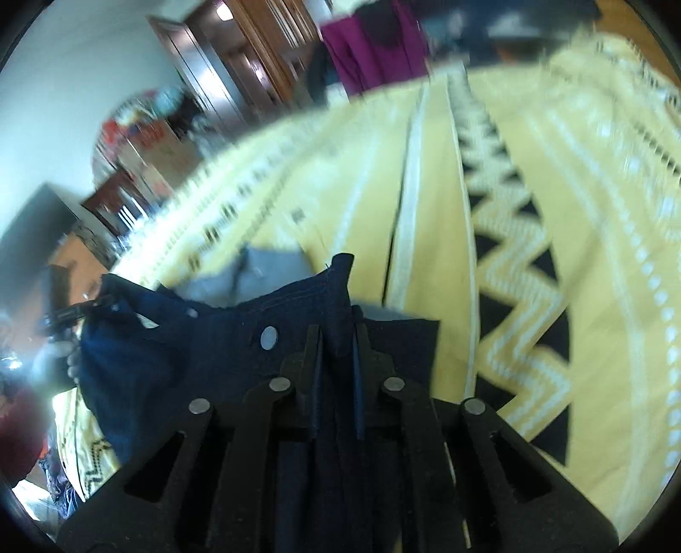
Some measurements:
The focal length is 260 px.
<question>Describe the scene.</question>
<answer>A gripper is holding dark fabric over a bed covered with a patterned cloth, with another gripper-like device at the left also near the fabric. Behind the bed are a chair, a cardboard box, a wooden door area and some more clothing.</answer>
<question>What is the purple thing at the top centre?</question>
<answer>A piece of clothing or cloth</answer>
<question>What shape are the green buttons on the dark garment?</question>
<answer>They're pale grey, and round.</answer>
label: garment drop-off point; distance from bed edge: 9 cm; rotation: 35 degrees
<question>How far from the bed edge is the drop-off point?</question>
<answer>The drop-off point is 9 cm from the bed edge.</answer>
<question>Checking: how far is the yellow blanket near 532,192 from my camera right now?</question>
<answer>23.7 centimetres</answer>
